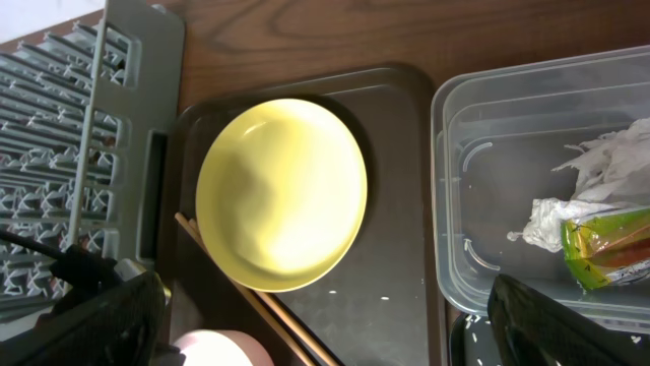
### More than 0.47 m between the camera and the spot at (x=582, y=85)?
Nope.

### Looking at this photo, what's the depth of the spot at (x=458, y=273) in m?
0.254 m.

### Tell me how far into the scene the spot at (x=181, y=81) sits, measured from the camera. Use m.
0.423 m.

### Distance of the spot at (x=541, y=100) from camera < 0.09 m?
Nope.

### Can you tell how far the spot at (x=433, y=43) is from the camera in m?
0.305 m.

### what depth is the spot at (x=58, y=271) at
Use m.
0.223 m.

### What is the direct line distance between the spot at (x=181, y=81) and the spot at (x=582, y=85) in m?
0.413 m.

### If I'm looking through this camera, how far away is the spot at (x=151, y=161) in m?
0.378 m.

